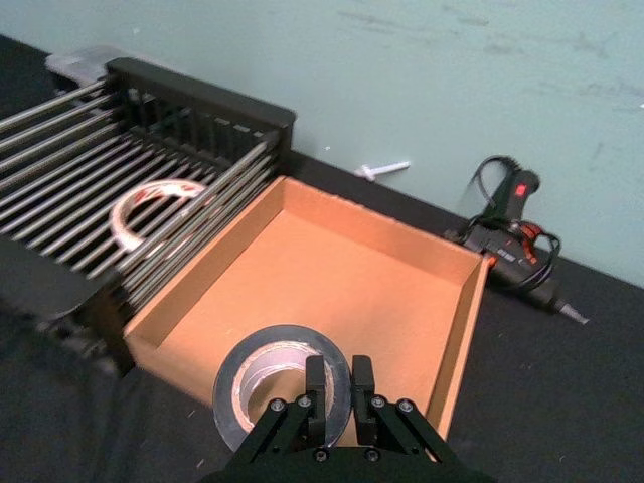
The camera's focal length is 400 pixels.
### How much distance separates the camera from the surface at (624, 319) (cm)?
35.0 cm

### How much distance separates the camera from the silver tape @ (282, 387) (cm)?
26.0 cm

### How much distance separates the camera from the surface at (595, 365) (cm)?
31.2 cm

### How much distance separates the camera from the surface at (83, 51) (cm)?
51.4 cm

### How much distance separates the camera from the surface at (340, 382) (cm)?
17.8 cm

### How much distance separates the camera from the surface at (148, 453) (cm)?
23.3 cm

